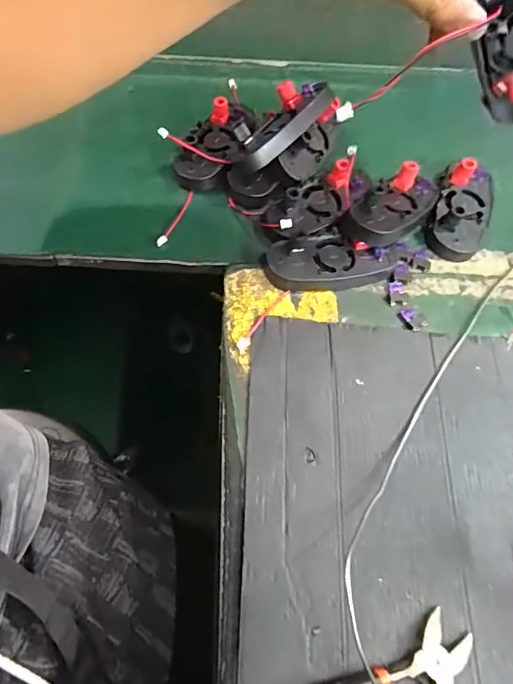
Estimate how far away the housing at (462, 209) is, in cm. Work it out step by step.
Endpoints: (475, 159), (442, 259)
True size ~ 9.7 cm
Size in pixels = sqrt((475 - 442)**2 + (259 - 159)**2) = 105 px
Focal length ~ 490 px
Distance = focal length * true size / size in pixels = 490 * 9.7 / 105 = 45.3 cm
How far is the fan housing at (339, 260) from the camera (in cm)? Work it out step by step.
Endpoints: (262, 264), (398, 261)
True size ~ 11.8 cm
Size in pixels = sqrt((398 - 262)**2 + (264 - 261)**2) = 136 px
Distance = focal length * true size / size in pixels = 490 * 11.8 / 136 = 42.5 cm
